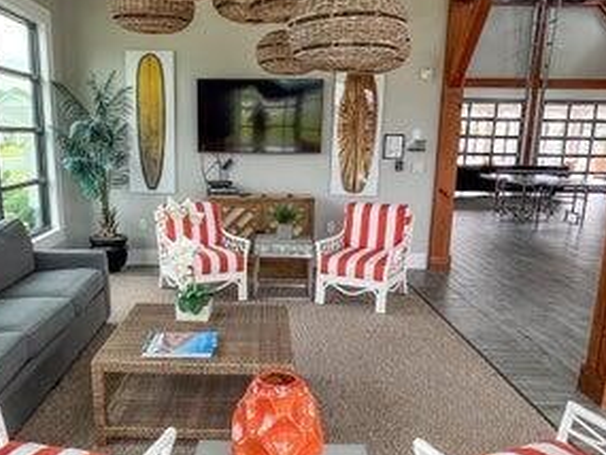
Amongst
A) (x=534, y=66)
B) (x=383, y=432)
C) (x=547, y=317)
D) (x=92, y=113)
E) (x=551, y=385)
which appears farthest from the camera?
(x=534, y=66)

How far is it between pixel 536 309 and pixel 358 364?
83.0 inches

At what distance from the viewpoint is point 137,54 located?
224 inches

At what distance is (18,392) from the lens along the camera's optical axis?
2.46m

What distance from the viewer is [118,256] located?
5.53 meters

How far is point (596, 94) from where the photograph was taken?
42.4 ft

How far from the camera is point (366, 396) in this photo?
305 centimetres

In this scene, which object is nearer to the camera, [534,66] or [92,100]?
[92,100]

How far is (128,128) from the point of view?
5.77 metres

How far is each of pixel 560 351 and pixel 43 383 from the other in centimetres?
331

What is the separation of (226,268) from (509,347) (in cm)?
218

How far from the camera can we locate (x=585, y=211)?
1061cm

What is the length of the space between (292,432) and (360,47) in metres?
1.29

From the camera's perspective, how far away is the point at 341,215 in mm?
6235

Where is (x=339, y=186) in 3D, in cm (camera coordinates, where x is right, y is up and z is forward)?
(34, 42, 616)

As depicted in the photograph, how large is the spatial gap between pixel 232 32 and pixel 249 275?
8.39ft

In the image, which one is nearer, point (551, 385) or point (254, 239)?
point (551, 385)

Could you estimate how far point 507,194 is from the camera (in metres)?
12.1

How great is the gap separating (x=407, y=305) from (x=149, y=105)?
10.9 ft

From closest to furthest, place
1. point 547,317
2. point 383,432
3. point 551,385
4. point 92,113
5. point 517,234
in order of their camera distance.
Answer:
point 383,432, point 551,385, point 547,317, point 92,113, point 517,234

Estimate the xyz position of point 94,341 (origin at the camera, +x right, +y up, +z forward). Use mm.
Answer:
(-1472, -803, 3629)

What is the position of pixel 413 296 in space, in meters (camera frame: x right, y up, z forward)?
(0.96, -0.66, 5.10)

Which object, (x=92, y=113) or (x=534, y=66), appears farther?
(x=534, y=66)
